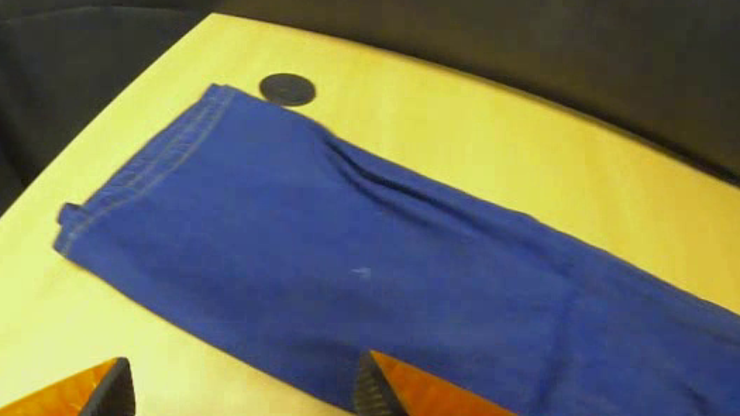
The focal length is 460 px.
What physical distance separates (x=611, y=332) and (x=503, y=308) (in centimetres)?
9.1

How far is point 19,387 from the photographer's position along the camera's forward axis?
0.17m

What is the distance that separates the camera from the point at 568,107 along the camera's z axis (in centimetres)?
46.2

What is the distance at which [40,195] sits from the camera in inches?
10.19

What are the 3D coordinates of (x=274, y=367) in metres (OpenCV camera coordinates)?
(-0.046, 0.095, 0.219)

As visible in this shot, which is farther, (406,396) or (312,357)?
(312,357)

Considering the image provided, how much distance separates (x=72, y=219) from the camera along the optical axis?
0.24m

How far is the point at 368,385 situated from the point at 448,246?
0.543ft

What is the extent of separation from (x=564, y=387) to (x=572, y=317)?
54 millimetres

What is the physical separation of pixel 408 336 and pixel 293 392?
71 millimetres

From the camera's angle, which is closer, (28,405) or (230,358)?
(28,405)

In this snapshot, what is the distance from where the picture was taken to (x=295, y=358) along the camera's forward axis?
0.22 meters

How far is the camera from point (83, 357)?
0.19m

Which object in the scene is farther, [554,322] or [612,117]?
[612,117]

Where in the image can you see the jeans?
[416, 275]

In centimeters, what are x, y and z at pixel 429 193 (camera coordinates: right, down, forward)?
(4.1, -1.0, 30.4)

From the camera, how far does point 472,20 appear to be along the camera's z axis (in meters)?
0.41

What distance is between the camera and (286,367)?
0.724 feet
